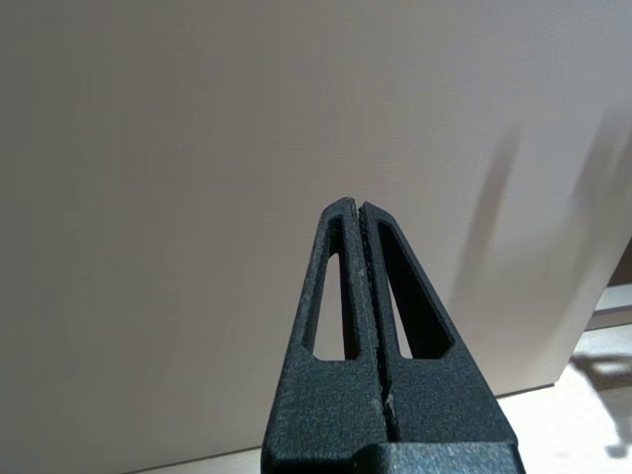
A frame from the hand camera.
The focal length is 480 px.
Measure how much further back point (491, 193) is relative to point (81, 1). Tell me briefly. -> By about 192 mm.
Point (208, 274) and point (324, 109): which is further from the camera? Answer in a sentence. -> The farther one is point (208, 274).
point (280, 300) further than 1300 mm from cam -> No
What is the distance between the camera and point (174, 81)? Tell me briefly. -> Looks like 398 mm.
Find the depth of point (104, 217). Tell me briefly. -> Around 473 mm.
